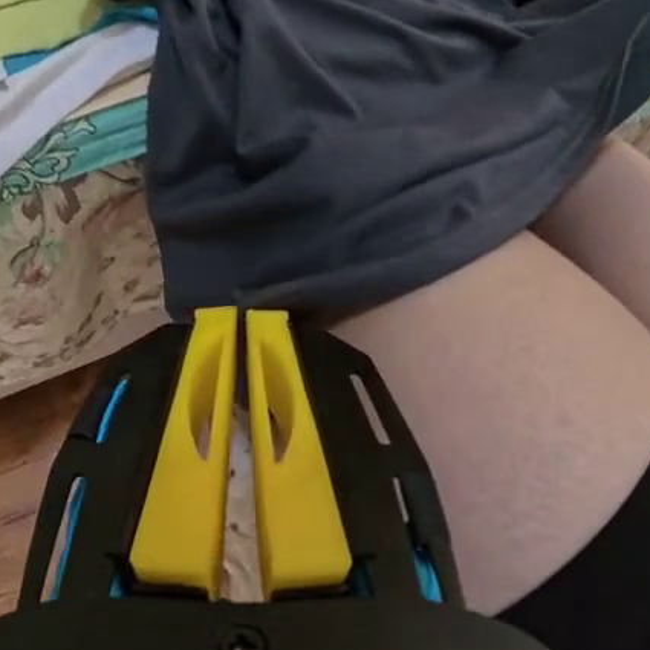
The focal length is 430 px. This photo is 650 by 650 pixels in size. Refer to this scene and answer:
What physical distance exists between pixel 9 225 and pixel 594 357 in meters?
0.287

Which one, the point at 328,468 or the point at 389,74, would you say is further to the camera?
the point at 389,74

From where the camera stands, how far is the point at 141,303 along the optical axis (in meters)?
0.371

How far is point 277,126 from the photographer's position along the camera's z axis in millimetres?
186

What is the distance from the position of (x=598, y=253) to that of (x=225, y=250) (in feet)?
0.850

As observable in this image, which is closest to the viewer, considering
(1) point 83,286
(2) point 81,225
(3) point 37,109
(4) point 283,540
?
(4) point 283,540

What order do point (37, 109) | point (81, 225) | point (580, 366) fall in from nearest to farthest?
point (580, 366)
point (37, 109)
point (81, 225)

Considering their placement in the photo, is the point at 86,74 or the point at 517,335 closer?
the point at 517,335

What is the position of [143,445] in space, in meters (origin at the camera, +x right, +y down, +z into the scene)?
(-0.034, 0.023, 0.076)

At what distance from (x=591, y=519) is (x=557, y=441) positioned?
0.028m

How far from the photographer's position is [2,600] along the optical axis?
18.07 inches

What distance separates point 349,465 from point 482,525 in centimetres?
7.5

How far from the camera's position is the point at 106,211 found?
0.240 meters

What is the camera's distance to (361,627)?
1.97 inches

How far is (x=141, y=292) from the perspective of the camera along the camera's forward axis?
0.356m

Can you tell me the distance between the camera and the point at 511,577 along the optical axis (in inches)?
4.72

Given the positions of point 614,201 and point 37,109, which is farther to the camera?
point 614,201

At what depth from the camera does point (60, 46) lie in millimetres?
189

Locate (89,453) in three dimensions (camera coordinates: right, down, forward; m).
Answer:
(-0.044, 0.025, 0.072)

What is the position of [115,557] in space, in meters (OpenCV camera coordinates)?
(-0.033, 0.038, 0.058)

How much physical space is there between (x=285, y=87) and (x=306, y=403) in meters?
0.168

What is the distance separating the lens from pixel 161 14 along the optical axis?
0.589 feet

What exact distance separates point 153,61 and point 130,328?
28.0 centimetres
